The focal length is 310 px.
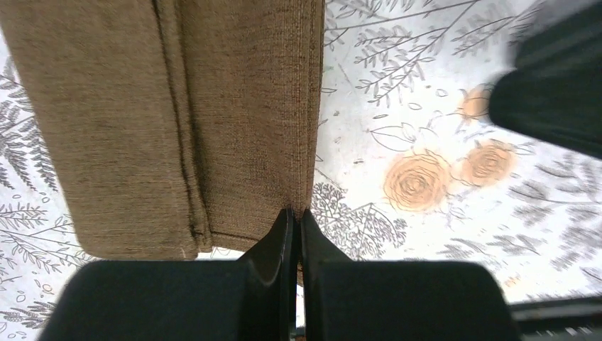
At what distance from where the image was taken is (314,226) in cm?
11.4

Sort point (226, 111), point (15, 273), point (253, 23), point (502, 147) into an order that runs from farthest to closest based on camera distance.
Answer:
point (15, 273), point (502, 147), point (226, 111), point (253, 23)

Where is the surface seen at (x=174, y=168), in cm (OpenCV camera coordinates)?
(-6.8, -0.3, 16.2)

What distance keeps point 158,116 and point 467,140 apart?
168mm

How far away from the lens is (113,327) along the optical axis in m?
0.030

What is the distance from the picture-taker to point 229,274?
33 millimetres

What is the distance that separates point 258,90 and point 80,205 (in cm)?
12.4

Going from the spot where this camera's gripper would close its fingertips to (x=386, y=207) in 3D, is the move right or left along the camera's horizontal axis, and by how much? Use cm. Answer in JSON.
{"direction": "right", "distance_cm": 5.4}

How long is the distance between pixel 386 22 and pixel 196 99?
0.336 feet

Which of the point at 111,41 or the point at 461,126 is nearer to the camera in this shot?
the point at 111,41

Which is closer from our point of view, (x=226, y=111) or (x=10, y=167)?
(x=226, y=111)

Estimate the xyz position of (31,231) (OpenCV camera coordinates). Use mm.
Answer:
(-175, 37, 195)

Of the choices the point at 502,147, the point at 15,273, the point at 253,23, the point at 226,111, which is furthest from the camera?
the point at 15,273

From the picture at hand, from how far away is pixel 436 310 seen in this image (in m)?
0.031

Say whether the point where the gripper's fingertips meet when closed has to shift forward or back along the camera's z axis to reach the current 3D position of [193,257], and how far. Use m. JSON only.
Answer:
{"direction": "forward", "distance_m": 0.030}

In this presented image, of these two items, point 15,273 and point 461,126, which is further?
point 15,273

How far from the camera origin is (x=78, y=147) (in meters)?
0.160

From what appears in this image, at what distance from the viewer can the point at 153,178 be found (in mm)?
164

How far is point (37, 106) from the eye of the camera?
0.505 feet

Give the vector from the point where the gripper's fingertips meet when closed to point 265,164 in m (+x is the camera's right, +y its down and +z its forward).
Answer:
(-0.016, -0.023, 0.001)

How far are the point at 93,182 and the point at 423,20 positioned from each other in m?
0.193

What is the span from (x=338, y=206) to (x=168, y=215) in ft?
0.326

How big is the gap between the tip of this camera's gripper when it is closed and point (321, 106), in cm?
5.9

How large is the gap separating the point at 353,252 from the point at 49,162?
19.3 cm

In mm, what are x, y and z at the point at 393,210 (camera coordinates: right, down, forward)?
(57, 23, 191)

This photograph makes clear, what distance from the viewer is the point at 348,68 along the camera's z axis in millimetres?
158

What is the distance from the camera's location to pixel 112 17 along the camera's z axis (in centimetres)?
13.7
